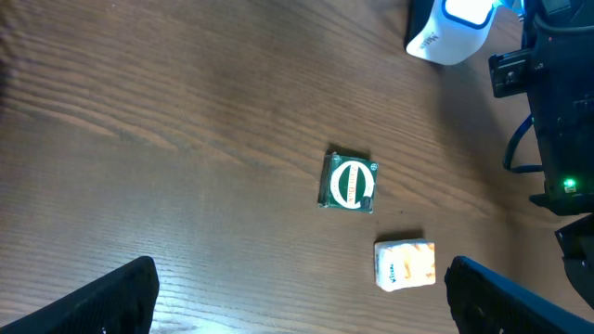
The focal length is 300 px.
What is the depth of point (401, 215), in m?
0.403
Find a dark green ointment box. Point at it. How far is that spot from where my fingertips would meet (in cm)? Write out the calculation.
Where the fingertips would meet: pixel (296, 274), depth ≈ 9.5 cm
Dark green ointment box: pixel (349, 173), depth ≈ 35.9 cm
Ahead = object depth - fingertip depth = 35.9 - 9.5 = 26.4 cm
Right of the fingertips ≈ 6.0 cm
Down from the fingertips ≈ -2.8 cm
Total distance = √(ahead² + right² + down²) = √(26.4² + 6.0² + (-2.8)²) = 27.2 cm
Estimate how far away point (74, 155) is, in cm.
30.2
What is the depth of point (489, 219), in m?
0.445
